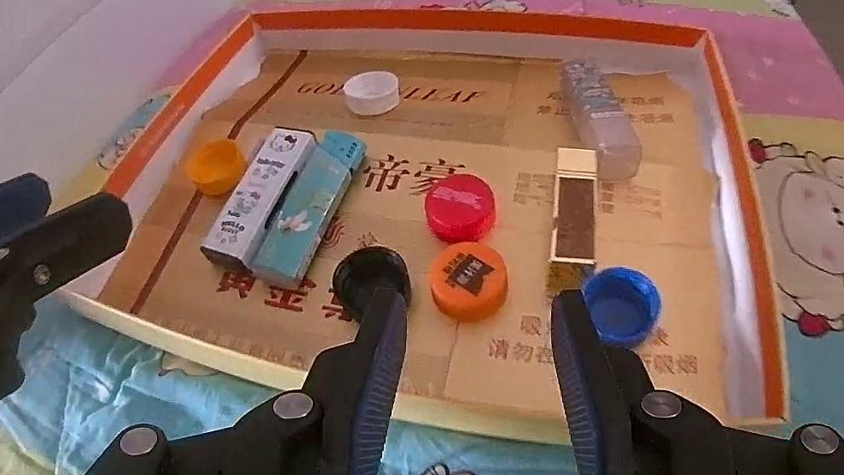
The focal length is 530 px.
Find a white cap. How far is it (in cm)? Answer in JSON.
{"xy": [374, 93], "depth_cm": 28.3}
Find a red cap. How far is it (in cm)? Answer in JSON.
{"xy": [460, 204], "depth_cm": 22.0}
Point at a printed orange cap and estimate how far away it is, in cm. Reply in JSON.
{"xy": [470, 270], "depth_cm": 19.8}
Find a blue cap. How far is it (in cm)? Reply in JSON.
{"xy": [622, 297], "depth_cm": 19.6}
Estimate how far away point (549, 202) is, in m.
0.23
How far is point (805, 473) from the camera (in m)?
0.06
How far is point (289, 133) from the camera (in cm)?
25.6
